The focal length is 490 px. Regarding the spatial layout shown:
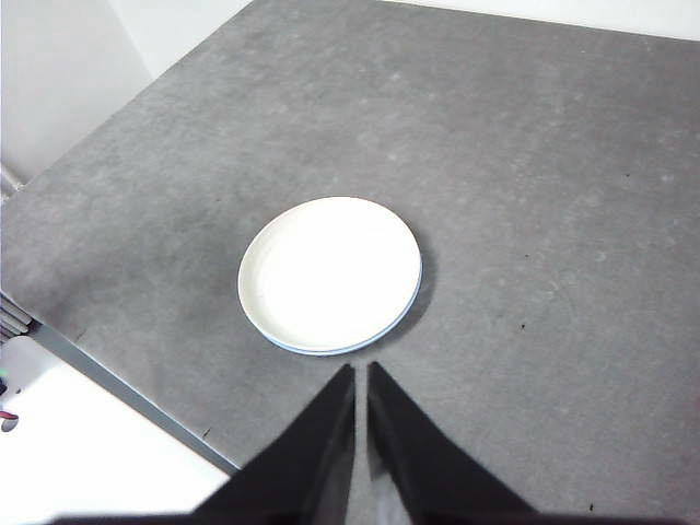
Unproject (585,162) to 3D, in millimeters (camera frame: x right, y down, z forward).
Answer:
(271, -118, 593)

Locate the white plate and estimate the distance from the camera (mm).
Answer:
(329, 272), 558 mm

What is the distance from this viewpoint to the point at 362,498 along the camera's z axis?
42.6 centimetres

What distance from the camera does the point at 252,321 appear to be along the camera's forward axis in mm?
520

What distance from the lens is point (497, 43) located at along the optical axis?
29.93 inches

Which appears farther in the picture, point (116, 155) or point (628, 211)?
point (116, 155)

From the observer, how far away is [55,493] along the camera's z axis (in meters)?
0.482

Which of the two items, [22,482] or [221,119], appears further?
[221,119]

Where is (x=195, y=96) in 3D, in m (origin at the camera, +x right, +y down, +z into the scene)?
(-0.274, -0.276, 0.830)

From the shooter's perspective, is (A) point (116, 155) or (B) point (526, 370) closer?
(B) point (526, 370)

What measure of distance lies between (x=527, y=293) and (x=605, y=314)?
2.87 inches

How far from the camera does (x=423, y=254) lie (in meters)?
0.562

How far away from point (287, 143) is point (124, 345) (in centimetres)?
34.7

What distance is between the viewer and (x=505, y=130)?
2.131 feet

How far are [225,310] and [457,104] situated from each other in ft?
1.386

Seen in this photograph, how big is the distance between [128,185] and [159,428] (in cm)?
38.6

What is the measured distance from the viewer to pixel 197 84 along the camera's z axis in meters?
0.848

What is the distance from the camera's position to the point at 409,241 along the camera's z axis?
54.8cm
